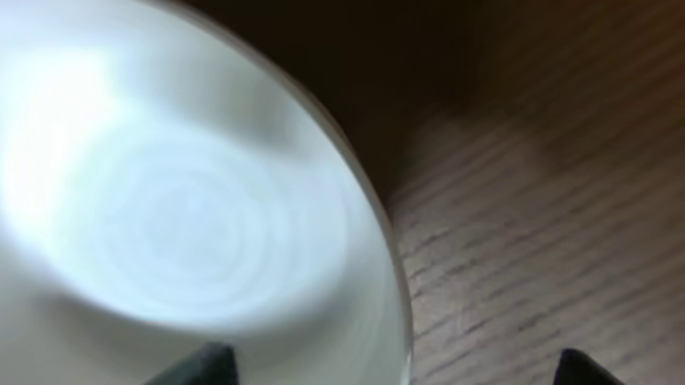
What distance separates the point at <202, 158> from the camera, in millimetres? 132 millimetres or so.
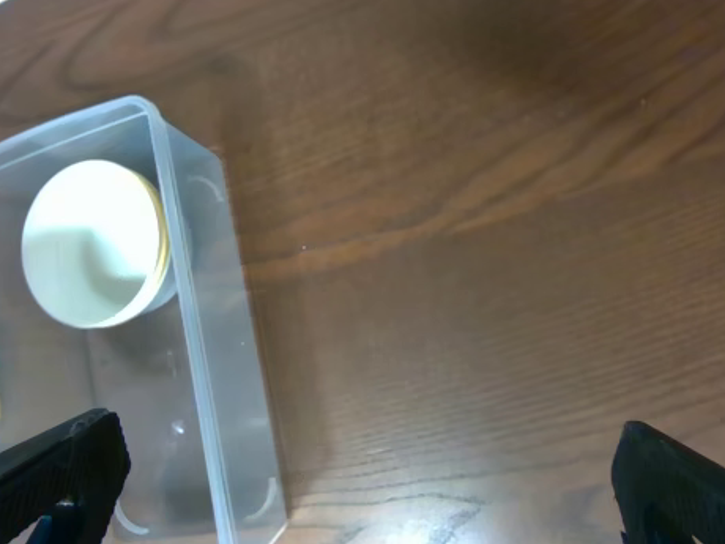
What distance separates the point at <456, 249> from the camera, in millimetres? 352 millimetres or so.
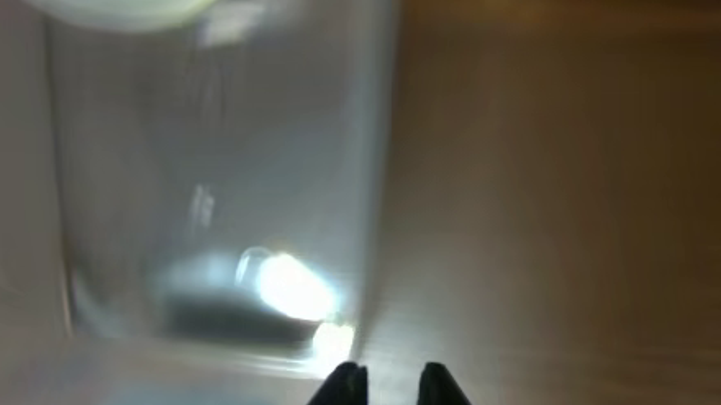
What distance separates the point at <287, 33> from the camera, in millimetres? 248 millimetres or so.
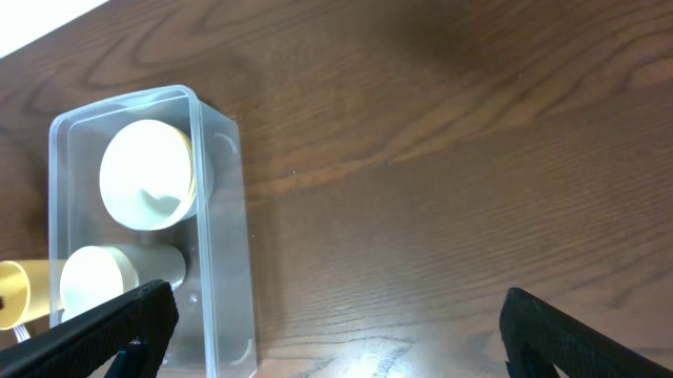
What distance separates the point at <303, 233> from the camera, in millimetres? 375 millimetres or so.
